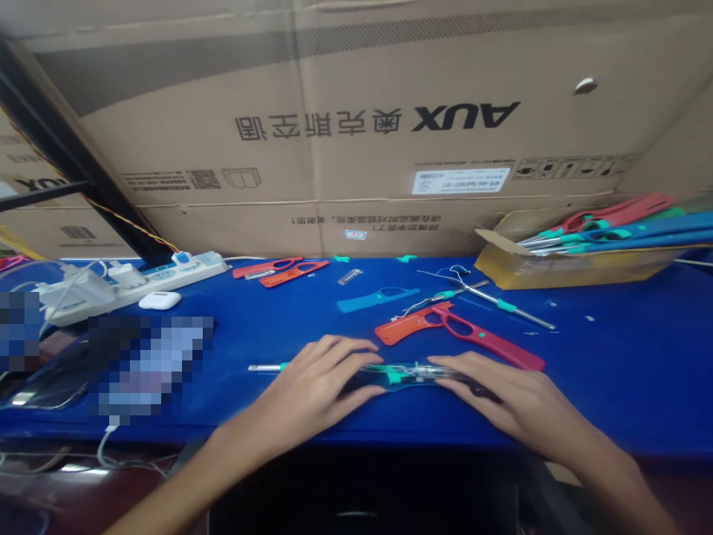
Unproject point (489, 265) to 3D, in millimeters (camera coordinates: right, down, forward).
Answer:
(251, -6, 476)

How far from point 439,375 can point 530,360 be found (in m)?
0.14

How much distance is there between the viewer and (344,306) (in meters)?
0.39

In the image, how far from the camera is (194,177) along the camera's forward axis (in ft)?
1.26

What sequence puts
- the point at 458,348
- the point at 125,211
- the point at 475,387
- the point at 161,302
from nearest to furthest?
the point at 475,387 → the point at 458,348 → the point at 161,302 → the point at 125,211

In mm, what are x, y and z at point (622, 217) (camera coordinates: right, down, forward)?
(417, -104, 413)

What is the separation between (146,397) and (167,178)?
432 millimetres

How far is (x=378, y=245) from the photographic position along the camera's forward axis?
517mm

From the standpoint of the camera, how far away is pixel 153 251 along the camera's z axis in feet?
1.65

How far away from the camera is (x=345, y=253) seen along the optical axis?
1.744ft

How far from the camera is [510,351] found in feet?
1.08

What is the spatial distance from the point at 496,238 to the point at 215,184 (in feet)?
1.62

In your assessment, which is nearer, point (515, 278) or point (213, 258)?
point (515, 278)

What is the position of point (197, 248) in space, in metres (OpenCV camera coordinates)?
(-0.362, -0.058, 0.514)

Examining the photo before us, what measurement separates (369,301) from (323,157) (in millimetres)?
316

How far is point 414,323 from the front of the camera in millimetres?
365

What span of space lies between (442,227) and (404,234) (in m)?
0.07

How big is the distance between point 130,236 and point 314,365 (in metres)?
0.53

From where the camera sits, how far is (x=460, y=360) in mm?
246

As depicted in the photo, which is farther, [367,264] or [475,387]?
[367,264]

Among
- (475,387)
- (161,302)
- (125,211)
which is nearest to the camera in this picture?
(475,387)

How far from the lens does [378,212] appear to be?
0.45 metres
